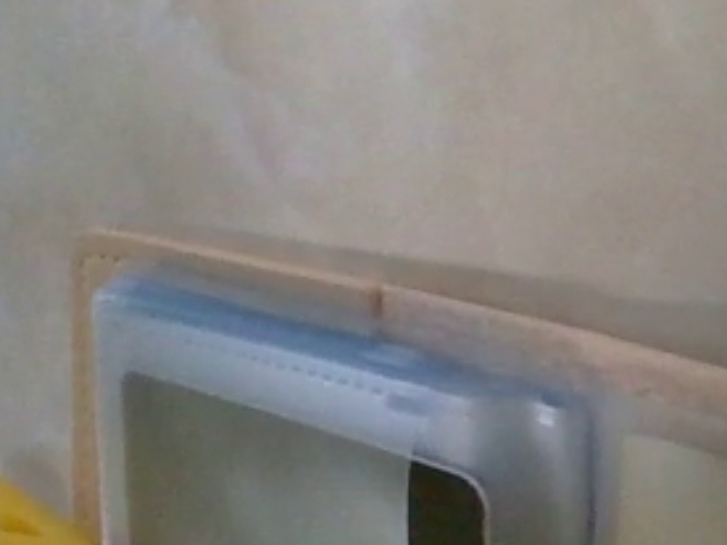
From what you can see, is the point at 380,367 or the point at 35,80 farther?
the point at 35,80

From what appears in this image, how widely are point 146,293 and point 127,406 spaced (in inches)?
0.54

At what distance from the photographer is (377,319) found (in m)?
0.10

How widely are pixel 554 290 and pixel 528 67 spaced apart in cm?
1.8

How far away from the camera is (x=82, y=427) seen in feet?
0.51

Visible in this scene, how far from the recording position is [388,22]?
0.317 feet

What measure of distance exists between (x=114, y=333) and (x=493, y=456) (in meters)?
0.06

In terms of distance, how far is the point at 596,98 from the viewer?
81mm

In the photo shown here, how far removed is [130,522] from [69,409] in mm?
33

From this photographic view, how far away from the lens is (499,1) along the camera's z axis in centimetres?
8.7

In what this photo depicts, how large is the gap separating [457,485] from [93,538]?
0.283ft

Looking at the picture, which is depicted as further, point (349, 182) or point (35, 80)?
point (35, 80)

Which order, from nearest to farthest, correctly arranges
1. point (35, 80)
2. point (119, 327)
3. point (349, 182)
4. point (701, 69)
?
point (701, 69), point (349, 182), point (119, 327), point (35, 80)

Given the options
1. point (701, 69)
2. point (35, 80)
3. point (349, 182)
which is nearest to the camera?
point (701, 69)

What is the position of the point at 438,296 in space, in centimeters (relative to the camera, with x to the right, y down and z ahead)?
(0.7, 0.2, 9.6)

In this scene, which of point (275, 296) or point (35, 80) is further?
point (35, 80)

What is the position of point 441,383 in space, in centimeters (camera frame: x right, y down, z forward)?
(0.7, 0.9, 8.8)

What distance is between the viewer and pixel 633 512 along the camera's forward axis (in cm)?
8.2

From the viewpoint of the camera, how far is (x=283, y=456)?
0.340ft

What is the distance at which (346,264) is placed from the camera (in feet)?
0.35

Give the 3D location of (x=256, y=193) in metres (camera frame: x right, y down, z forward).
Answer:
(-0.011, -0.008, 0.115)

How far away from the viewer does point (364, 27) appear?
3.90 inches
